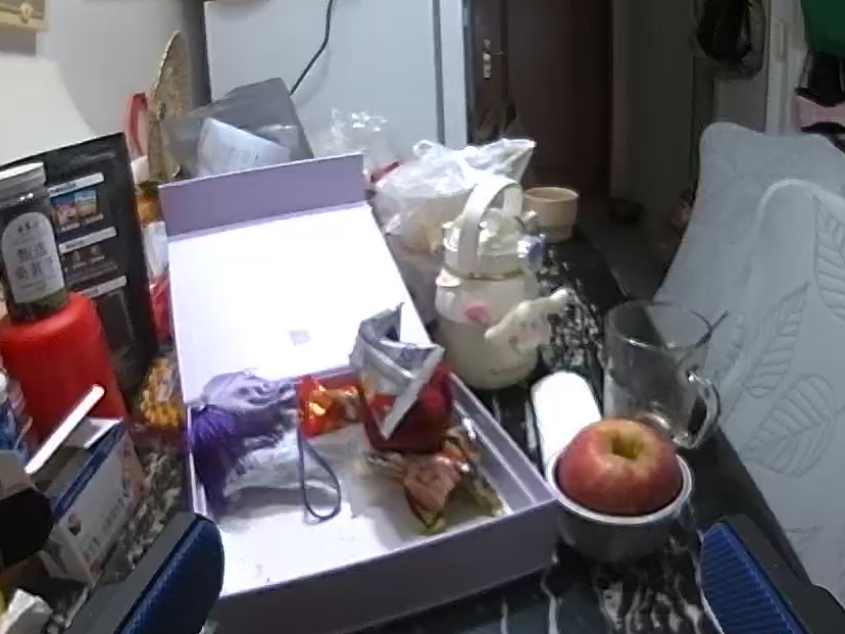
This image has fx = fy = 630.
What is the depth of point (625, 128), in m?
3.803
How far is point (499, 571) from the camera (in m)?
0.382
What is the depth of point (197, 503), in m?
0.379
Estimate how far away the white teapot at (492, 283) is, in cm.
57.0
